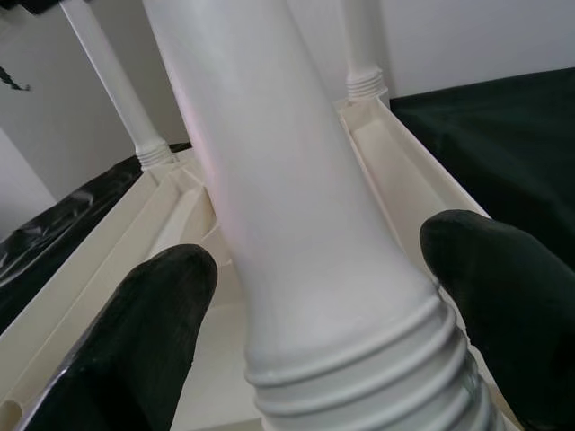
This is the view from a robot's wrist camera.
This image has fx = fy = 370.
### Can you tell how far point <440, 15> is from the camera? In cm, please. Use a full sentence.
The range from the camera to point <440, 15> is 45.3cm.

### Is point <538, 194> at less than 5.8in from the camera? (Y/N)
N

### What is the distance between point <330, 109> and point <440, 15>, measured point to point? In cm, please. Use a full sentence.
Point <440, 15> lies at a distance from point <330, 109> of about 45.2cm.

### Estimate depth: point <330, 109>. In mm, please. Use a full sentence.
Looking through the camera, point <330, 109> is about 100mm away.

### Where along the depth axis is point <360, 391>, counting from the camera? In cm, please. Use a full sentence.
From the viewpoint of this photo, point <360, 391> is 6.9cm away.

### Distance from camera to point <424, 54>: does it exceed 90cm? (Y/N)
N

